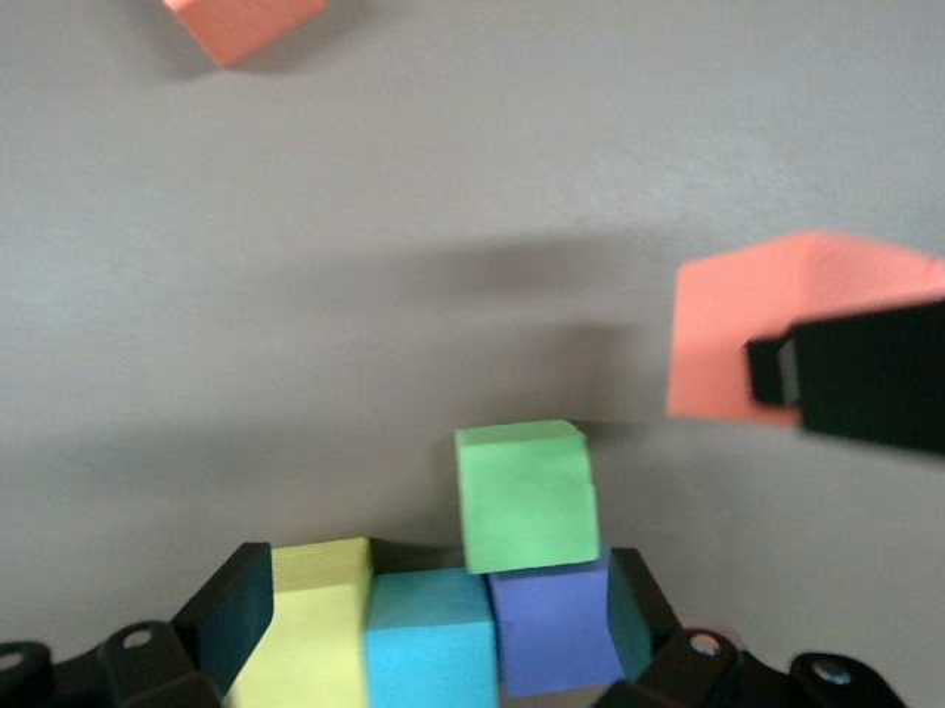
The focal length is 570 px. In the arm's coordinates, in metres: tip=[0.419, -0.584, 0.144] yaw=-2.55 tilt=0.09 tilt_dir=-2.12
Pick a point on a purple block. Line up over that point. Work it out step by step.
Purple block: pixel (555, 648)
Where the gripper would land: (435, 461)
Gap right in the picture ≈ 0.055 m
Gap up in the picture ≈ -0.080 m
Picture right, in the arm's axes = (cos(yaw), sin(yaw)) = (cos(-2.55), sin(-2.55)) = (-0.830, -0.558)
Picture up, in the arm's axes = (-sin(yaw), cos(yaw)) = (0.558, -0.830)
Move = gap right * picture right + gap up * picture up = 0.055 * (-0.830, -0.558) + (-0.080) * (0.558, -0.830) = (-0.090, 0.036) m
New position = tip + move = (0.419, -0.584) + (-0.090, 0.036) = (0.329, -0.548) m
Length of the move = sqrt((-0.090)^2 + 0.036^2) = 0.097 m
Lined up before the move (within 0.02 m)? 0.097 >= 0.02, so no
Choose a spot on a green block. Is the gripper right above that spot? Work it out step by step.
Green block: pixel (526, 487)
Where the gripper would land: (435, 461)
Gap right in the picture ≈ 0.041 m
Gap up in the picture ≈ -0.001 m
Picture right, in the arm's axes = (cos(yaw), sin(yaw)) = (cos(-2.55), sin(-2.55)) = (-0.830, -0.558)
Picture up, in the arm's axes = (-sin(yaw), cos(yaw)) = (0.558, -0.830)
Move = gap right * picture right + gap up * picture up = 0.041 * (-0.830, -0.558) + (-0.001) * (0.558, -0.830) = (-0.035, -0.022) m
New position = tip + move = (0.419, -0.584) + (-0.035, -0.022) = (0.384, -0.606) m
Length of the move = sqrt((-0.035)^2 + (-0.022)^2) = 0.041 m
Lined up (within 0.02 m)? 0.041 >= 0.02, so no
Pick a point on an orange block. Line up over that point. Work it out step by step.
Orange block: pixel (231, 28)
Where the gripper would land: (435, 461)
Gap right in the picture ≈ -0.091 m
Gap up in the picture ≈ 0.216 m
Picture right, in the arm's axes = (cos(yaw), sin(yaw)) = (cos(-2.55), sin(-2.55)) = (-0.830, -0.558)
Picture up, in the arm's axes = (-sin(yaw), cos(yaw)) = (0.558, -0.830)
Move = gap right * picture right + gap up * picture up = -0.091 * (-0.830, -0.558) + 0.216 * (0.558, -0.830) = (0.196, -0.129) m
New position = tip + move = (0.419, -0.584) + (0.196, -0.129) = (0.615, -0.713) m
Length of the move = sqrt(0.196^2 + (-0.129)^2) = 0.235 m
Lined up before the move (within 0.02 m)? 0.235 >= 0.02, so no
